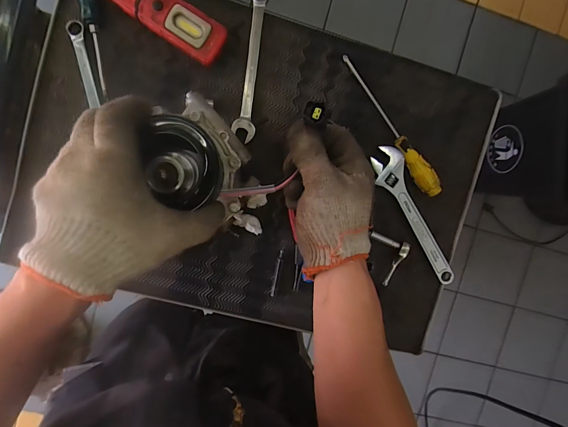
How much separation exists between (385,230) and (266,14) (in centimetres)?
37.7

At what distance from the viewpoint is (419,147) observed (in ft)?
1.674

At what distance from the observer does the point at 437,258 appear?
510mm

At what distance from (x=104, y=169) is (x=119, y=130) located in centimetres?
3.4

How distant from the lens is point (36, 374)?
0.242 metres

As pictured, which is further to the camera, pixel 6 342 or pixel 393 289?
pixel 393 289

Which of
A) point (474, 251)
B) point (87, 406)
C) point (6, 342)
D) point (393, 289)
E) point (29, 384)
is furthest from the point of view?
point (474, 251)

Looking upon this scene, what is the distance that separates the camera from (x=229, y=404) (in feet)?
0.827

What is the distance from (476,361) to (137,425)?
1.811 m

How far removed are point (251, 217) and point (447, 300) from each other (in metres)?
1.391

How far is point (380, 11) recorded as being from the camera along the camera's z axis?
1.312m

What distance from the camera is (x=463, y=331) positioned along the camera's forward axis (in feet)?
5.049

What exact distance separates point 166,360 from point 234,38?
454 millimetres

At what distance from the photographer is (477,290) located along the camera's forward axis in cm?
148.3

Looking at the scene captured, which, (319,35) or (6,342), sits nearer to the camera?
(6,342)

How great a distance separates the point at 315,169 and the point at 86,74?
37.1 cm

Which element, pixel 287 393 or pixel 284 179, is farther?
pixel 287 393

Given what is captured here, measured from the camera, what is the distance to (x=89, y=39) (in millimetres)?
425

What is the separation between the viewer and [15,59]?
46.8 centimetres

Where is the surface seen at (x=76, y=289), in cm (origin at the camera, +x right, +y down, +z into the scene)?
(-14.3, 5.2, 21.7)

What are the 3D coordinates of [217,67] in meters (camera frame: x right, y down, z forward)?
(-0.098, -0.215, 0.464)

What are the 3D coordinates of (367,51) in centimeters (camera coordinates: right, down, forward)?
(12.5, -24.4, 47.4)

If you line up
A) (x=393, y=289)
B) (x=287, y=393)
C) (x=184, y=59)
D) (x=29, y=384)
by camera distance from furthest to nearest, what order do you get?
(x=393, y=289)
(x=184, y=59)
(x=287, y=393)
(x=29, y=384)
